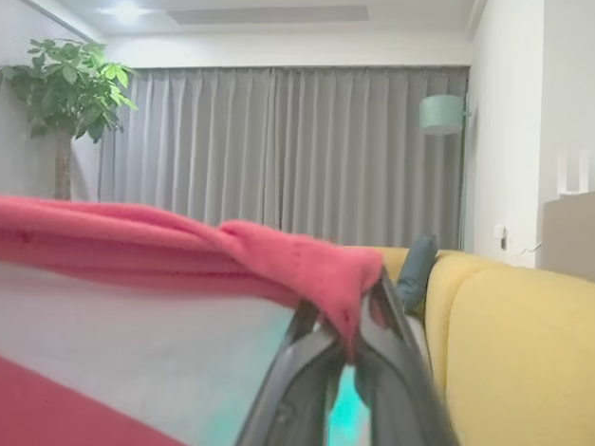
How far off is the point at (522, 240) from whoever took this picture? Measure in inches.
69.0 in.
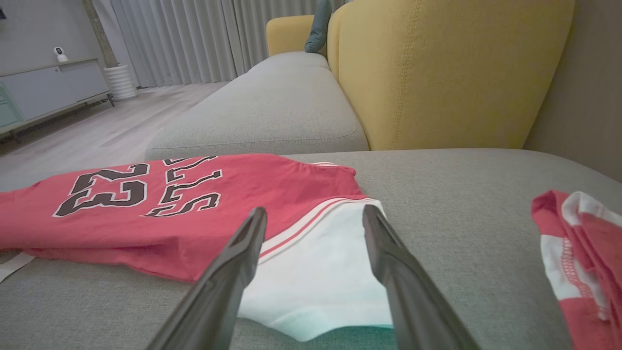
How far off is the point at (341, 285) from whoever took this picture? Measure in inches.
6.4 in.
